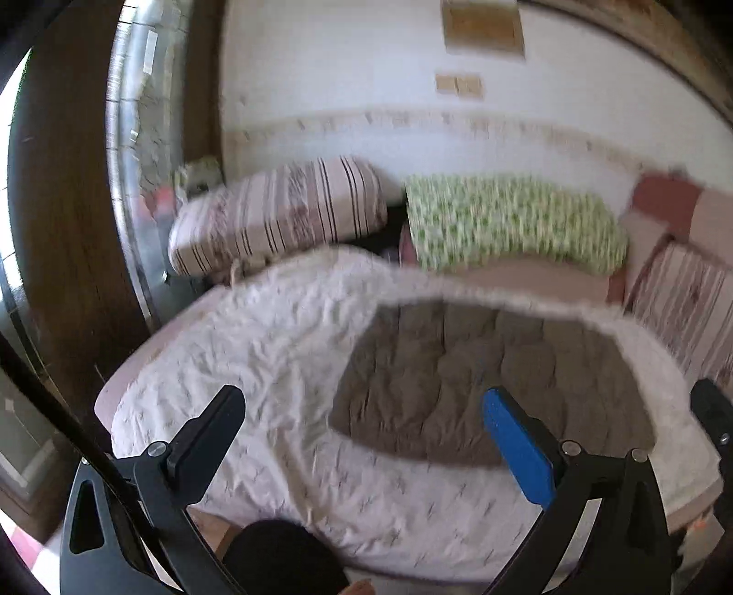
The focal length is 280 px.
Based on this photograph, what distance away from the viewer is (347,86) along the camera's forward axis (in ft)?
2.90

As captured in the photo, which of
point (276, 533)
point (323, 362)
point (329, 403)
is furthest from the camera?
point (323, 362)

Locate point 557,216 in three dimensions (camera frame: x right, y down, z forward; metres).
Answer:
(0.543, -0.254, 0.632)

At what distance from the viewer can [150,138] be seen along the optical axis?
671 millimetres

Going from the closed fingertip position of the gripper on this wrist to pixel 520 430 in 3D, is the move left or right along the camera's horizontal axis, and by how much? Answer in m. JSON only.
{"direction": "right", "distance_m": 0.051}

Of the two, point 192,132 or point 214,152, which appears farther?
point 214,152

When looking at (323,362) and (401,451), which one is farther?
(323,362)

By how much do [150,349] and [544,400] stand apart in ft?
2.61

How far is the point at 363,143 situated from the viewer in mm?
989

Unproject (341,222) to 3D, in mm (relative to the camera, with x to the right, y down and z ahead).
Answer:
(-72, -260, 845)

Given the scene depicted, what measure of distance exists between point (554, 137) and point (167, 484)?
1259 mm

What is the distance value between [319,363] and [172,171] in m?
0.99

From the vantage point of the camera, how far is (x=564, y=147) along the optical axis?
755 mm

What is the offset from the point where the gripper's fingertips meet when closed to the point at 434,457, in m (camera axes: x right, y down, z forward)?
(0.086, 0.151, 0.173)

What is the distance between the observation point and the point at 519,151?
32.75 inches

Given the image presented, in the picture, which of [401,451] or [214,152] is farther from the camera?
[214,152]

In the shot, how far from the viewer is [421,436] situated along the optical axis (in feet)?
1.02

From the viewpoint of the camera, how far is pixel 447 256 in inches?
30.09

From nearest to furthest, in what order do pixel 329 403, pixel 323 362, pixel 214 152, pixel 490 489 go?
pixel 490 489 < pixel 329 403 < pixel 323 362 < pixel 214 152

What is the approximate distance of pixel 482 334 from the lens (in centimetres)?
43.2

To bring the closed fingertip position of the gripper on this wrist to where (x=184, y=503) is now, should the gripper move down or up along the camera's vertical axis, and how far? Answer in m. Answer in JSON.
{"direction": "down", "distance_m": 0.022}

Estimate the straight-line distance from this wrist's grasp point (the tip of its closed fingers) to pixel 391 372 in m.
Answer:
0.27

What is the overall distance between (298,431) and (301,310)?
0.37m

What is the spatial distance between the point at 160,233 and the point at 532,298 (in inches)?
52.90

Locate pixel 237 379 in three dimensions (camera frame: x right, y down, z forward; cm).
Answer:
(-23.1, 13.4, 46.6)

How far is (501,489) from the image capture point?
0.927 ft

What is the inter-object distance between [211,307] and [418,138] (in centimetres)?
92.6
